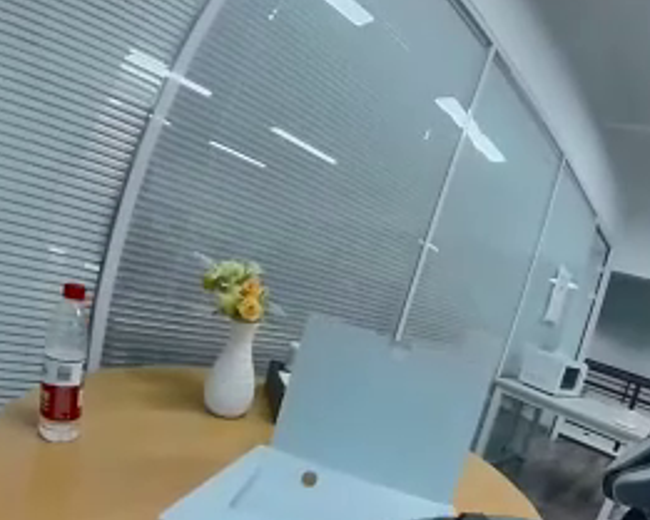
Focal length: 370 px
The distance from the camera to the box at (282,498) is 50.8 centimetres.
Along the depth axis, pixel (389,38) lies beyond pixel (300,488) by 79.5 centimetres.
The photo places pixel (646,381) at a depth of 309.1 centimetres.
